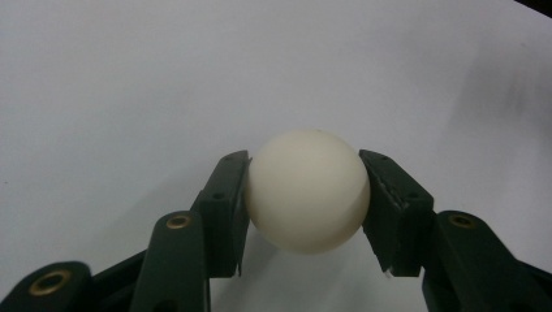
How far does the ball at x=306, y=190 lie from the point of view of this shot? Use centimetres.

6.6 centimetres

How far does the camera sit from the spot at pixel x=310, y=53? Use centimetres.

20.1 centimetres

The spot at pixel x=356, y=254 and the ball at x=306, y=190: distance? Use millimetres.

81 millimetres

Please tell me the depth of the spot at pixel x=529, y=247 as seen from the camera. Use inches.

5.9 inches

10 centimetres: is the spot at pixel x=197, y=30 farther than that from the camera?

yes

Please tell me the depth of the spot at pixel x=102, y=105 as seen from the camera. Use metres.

0.148 metres

